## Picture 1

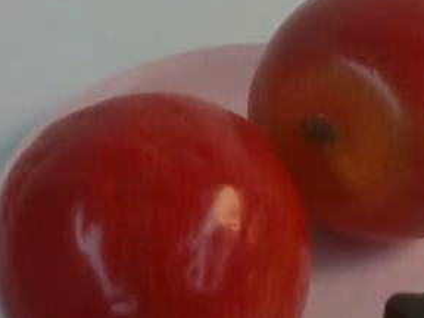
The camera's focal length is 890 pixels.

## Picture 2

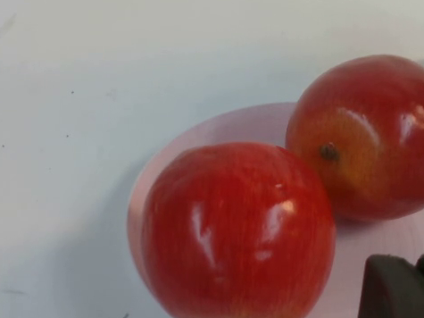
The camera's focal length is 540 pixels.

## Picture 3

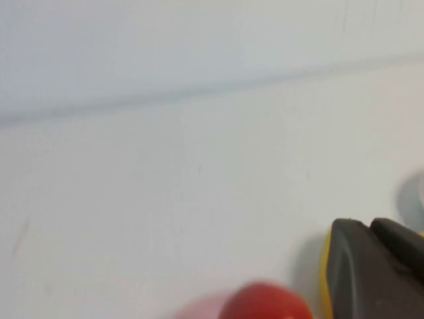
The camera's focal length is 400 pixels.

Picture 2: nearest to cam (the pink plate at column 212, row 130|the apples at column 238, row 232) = the apples
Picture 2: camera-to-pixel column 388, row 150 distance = 232 millimetres
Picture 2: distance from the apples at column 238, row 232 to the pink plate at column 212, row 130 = 147 millimetres
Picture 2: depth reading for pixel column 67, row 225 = 292 millimetres
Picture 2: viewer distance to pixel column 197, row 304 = 199 millimetres
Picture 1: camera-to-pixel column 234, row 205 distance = 198 millimetres
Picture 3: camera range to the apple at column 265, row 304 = 303 millimetres
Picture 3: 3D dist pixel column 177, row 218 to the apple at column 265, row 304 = 221 millimetres
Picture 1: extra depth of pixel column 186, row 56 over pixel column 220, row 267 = 146 millimetres
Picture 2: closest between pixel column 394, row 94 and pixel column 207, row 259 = pixel column 207, row 259
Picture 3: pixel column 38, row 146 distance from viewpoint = 659 millimetres
